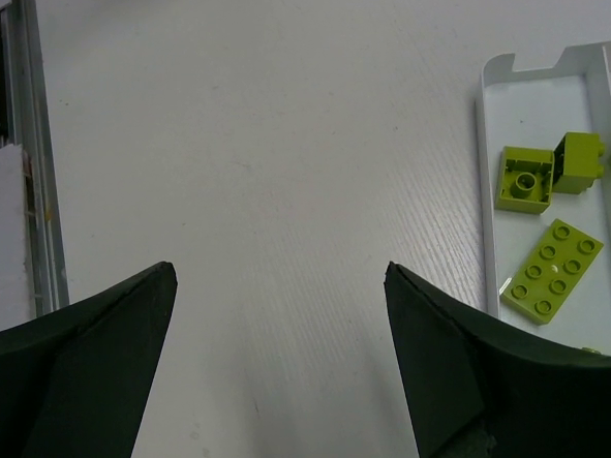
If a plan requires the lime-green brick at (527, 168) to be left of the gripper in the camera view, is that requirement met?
no
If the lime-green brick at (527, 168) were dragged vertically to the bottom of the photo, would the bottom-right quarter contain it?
yes
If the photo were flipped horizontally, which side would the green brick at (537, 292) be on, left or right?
left
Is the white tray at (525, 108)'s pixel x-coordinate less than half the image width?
no
